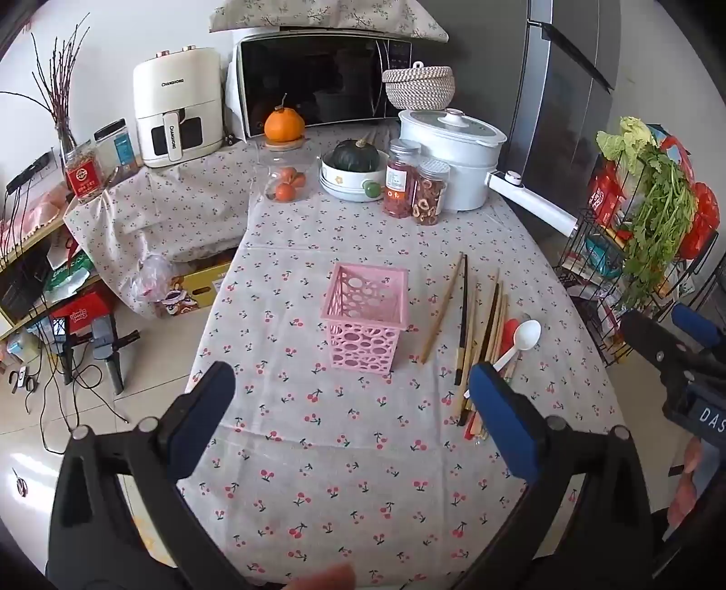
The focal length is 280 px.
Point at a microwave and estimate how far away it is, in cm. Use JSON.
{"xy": [329, 74], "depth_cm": 52.6}
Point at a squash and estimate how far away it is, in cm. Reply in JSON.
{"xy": [351, 156], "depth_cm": 52.1}
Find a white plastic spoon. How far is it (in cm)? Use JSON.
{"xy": [527, 332], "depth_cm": 32.2}
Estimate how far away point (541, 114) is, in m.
0.48
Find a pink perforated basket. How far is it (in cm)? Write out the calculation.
Pixel: (366, 300)
Opposite edges: (357, 370), (371, 266)
Size in the image = sqrt((371 - 357)^2 + (370 - 266)^2) = 105 px
Actual size: about 11.7 cm
Distance from the camera = focal length * actual size / size in the image = 280 * 11.7 / 105 = 31.2 cm
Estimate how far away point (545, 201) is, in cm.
41.9
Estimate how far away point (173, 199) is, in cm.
56.6
